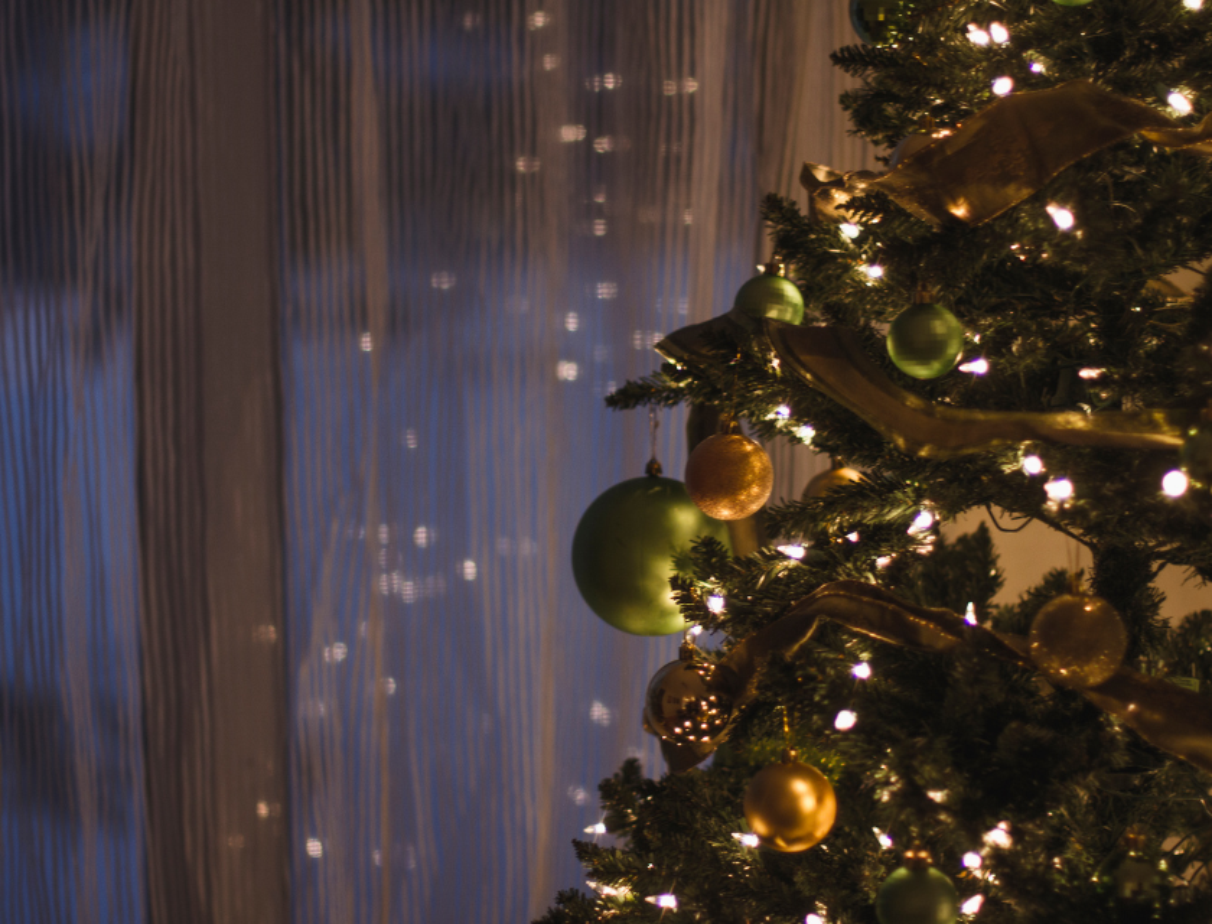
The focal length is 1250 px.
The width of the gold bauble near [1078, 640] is 53 mm.
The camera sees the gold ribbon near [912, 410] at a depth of 709 mm.
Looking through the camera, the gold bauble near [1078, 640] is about 683 mm away.
